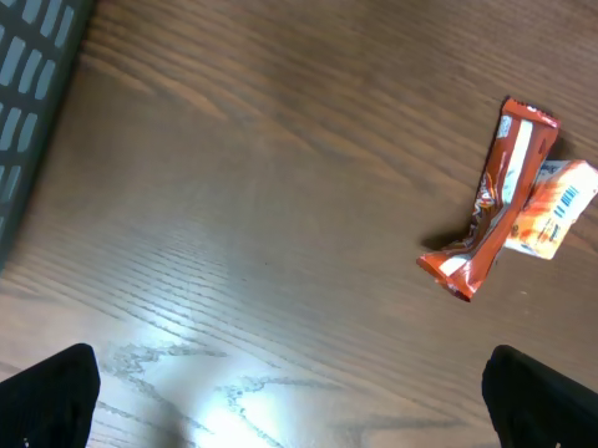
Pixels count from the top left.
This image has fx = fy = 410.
Operator: Counting the packet located at column 567, row 186 and the red-orange candy bar located at column 459, row 265, how many lie further left in the image than the red-orange candy bar located at column 459, row 265: none or one?
Robot: none
Operator: Reading the scene left to right like a line of text, which comes first, the packet located at column 567, row 186 or the red-orange candy bar located at column 459, row 265?
Robot: the red-orange candy bar
